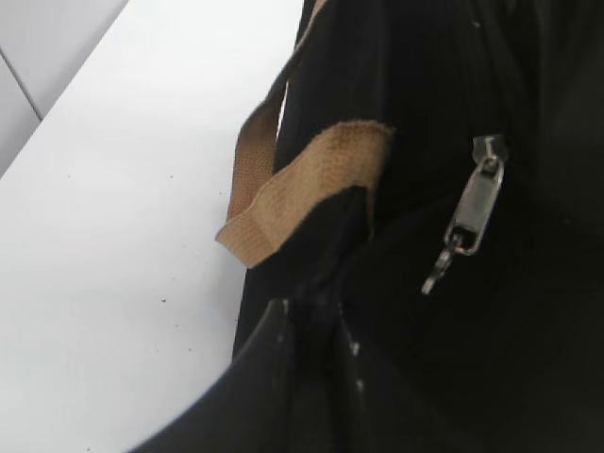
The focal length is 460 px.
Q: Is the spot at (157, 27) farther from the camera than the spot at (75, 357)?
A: Yep.
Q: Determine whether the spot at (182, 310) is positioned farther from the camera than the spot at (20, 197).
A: Nope.
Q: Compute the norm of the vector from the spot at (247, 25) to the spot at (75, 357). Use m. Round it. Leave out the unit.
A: 0.39
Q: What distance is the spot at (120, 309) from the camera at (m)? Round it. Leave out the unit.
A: 0.31
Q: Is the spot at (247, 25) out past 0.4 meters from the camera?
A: Yep.
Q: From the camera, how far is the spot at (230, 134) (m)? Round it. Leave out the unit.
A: 0.42
